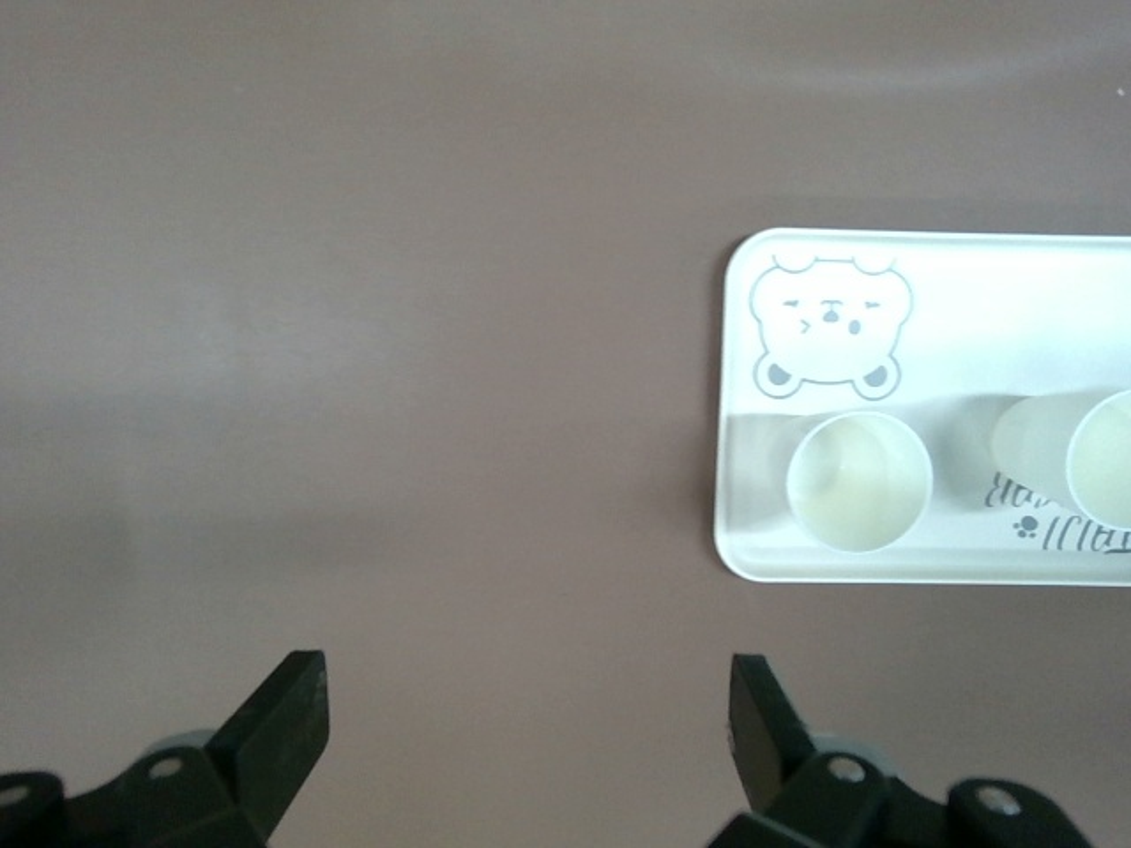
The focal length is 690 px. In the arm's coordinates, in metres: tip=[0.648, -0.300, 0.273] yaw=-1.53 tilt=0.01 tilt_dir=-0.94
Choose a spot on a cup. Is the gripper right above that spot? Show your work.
Cup: at (1062, 446)
Going straight down, the gripper lands at: (550, 494)
Gap right in the picture ~ 0.275 m
Gap up in the picture ~ 0.033 m
Picture right, in the arm's axes = (cos(yaw), sin(yaw)) = (cos(-1.53), sin(-1.53)) = (0.041, -0.999)
Picture up, in the arm's axes = (-sin(yaw), cos(yaw)) = (0.999, 0.041)
Move = gap right * picture right + gap up * picture up = 0.275 * (0.041, -0.999) + 0.033 * (0.999, 0.041) = (0.044, -0.273) m
New position = tip + move = (0.648, -0.300) + (0.044, -0.273) = (0.692, -0.573) m
Distance to move = sqrt(0.044**2 + (-0.273)**2) = 0.277 m
Lined up (within 0.02 m)? 0.277 >= 0.02, so no
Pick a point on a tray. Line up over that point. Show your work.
Tray: at (956, 325)
Going straight down, the gripper lands at: (550, 494)
Gap right in the picture ~ 0.259 m
Gap up in the picture ~ 0.102 m
Picture right, in the arm's axes = (cos(yaw), sin(yaw)) = (cos(-1.53), sin(-1.53)) = (0.041, -0.999)
Picture up, in the arm's axes = (-sin(yaw), cos(yaw)) = (0.999, 0.041)
Move = gap right * picture right + gap up * picture up = 0.259 * (0.041, -0.999) + 0.102 * (0.999, 0.041) = (0.113, -0.255) m
New position = tip + move = (0.648, -0.300) + (0.113, -0.255) = (0.761, -0.555) m
Distance to move = sqrt(0.113**2 + (-0.255)**2) = 0.279 m
Already lined up (within 0.02 m)? 0.279 >= 0.02, so no
